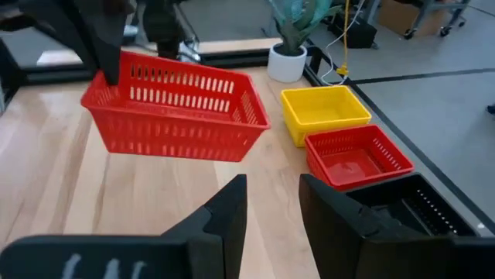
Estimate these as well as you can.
- how much further forward from fingertips to the black basket at [404, 198]
Use cm.
= 25.7
- How big a vertical shift, in the gripper's frame, aims the gripper at the black basket at [404, 198] (cm)?
= 17.5 down
- whats the distance to the red basket at [356, 158] from the gripper fingers
Use cm.
= 42.5
